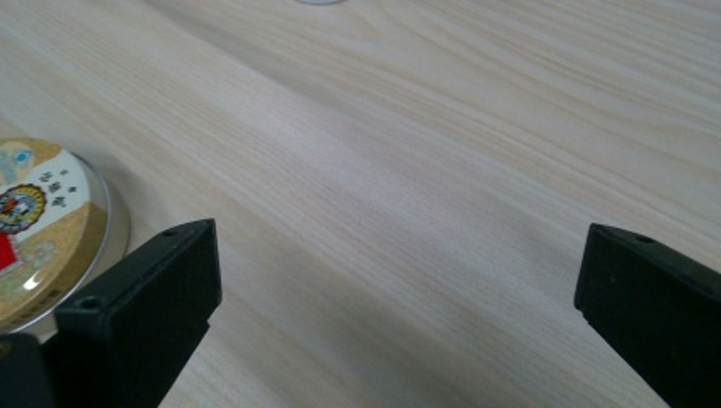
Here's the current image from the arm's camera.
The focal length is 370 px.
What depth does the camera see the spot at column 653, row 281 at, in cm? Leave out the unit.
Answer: 6.7
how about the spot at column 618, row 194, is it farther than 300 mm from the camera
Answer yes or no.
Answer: No.
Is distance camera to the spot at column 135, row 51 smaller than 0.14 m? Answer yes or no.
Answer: No.
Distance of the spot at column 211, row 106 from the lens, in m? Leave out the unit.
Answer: 0.165
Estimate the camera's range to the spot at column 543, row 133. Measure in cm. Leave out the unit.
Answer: 15.7
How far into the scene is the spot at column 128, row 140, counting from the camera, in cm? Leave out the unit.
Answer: 15.9
